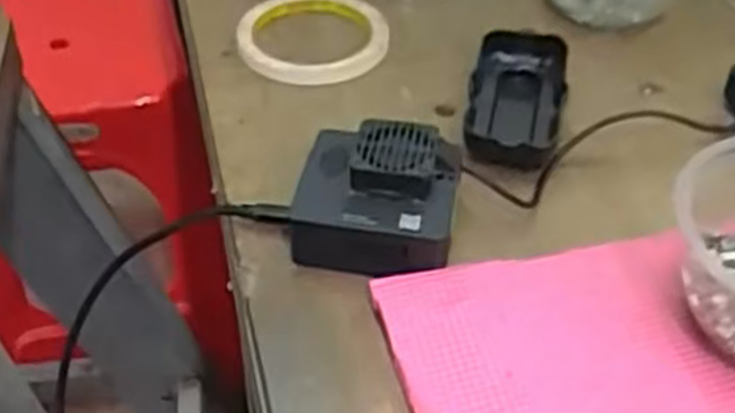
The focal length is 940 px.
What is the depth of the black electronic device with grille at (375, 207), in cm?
46.9
